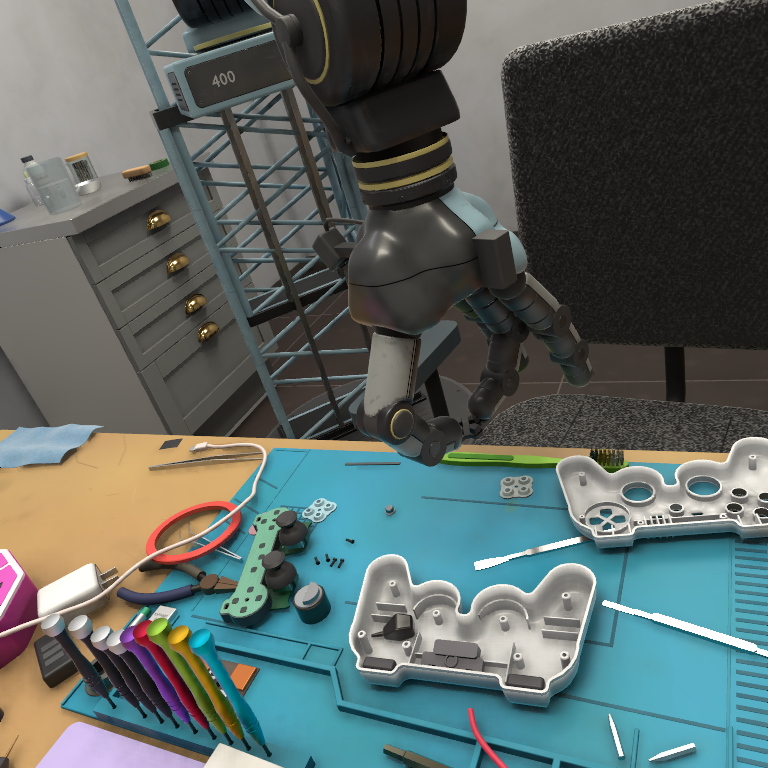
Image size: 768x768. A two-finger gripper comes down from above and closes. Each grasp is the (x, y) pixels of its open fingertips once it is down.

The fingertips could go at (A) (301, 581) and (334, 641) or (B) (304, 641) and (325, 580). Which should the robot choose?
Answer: B

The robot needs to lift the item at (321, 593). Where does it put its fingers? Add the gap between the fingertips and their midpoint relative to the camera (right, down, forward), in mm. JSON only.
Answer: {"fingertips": [[285, 625], [343, 593]], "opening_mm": 46, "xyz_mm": [-50, 163, 481]}

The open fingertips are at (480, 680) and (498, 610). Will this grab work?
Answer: No

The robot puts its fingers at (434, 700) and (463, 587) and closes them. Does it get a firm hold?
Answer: Yes

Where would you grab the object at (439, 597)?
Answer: [[442, 701], [469, 589]]

